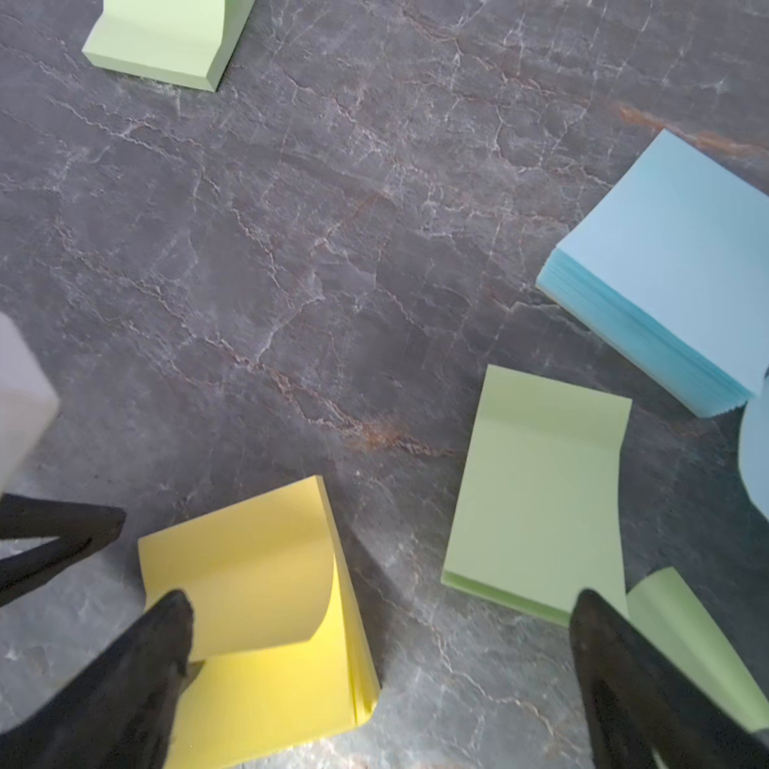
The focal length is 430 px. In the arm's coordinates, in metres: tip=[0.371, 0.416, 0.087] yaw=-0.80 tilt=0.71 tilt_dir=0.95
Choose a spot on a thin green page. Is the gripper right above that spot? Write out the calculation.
Thin green page: pixel (533, 548)
Spot straight below the gripper: (405, 561)
Gap right in the picture ≈ 0.042 m
Gap up in the picture ≈ 0.009 m
Picture right, in the arm's axes = (cos(yaw), sin(yaw)) = (cos(-0.80), sin(-0.80)) = (0.697, -0.717)
Picture up, in the arm's axes = (-sin(yaw), cos(yaw)) = (0.717, 0.697)
Move = gap right * picture right + gap up * picture up = 0.042 * (0.697, -0.717) + 0.009 * (0.717, 0.697) = (0.036, -0.024) m
Goal = tip + move = (0.371, 0.416) + (0.036, -0.024) = (0.407, 0.392) m
Length of the move = sqrt(0.036^2 + (-0.024)^2) = 0.043 m
Lined up (within 0.02 m)? 0.043 >= 0.02, so no
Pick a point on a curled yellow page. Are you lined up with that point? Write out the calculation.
Curled yellow page: pixel (285, 687)
Spot straight below the gripper: (405, 561)
Gap right in the picture ≈ -0.041 m
Gap up in the picture ≈ -0.038 m
Picture right, in the arm's axes = (cos(yaw), sin(yaw)) = (cos(-0.80), sin(-0.80)) = (0.697, -0.717)
Picture up, in the arm's axes = (-sin(yaw), cos(yaw)) = (0.717, 0.697)
Move = gap right * picture right + gap up * picture up = -0.041 * (0.697, -0.717) + (-0.038) * (0.717, 0.697) = (-0.056, 0.003) m
Goal = tip + move = (0.371, 0.416) + (-0.056, 0.003) = (0.315, 0.419) m
Length of the move = sqrt((-0.056)^2 + 0.003^2) = 0.056 m
Lined up (within 0.02 m)? 0.056 >= 0.02, so no
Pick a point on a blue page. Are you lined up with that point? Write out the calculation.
Blue page: pixel (687, 241)
Spot straight below the gripper: (405, 561)
Gap right in the picture ≈ 0.108 m
Gap up in the picture ≈ 0.111 m
Picture right, in the arm's axes = (cos(yaw), sin(yaw)) = (cos(-0.80), sin(-0.80)) = (0.697, -0.717)
Picture up, in the arm's axes = (-sin(yaw), cos(yaw)) = (0.717, 0.697)
Move = gap right * picture right + gap up * picture up = 0.108 * (0.697, -0.717) + 0.111 * (0.717, 0.697) = (0.155, 0.000) m
Goal = tip + move = (0.371, 0.416) + (0.155, 0.000) = (0.526, 0.416) m
Length of the move = sqrt(0.155^2 + 0.000^2) = 0.155 m
Lined up (within 0.02 m)? 0.155 >= 0.02, so no
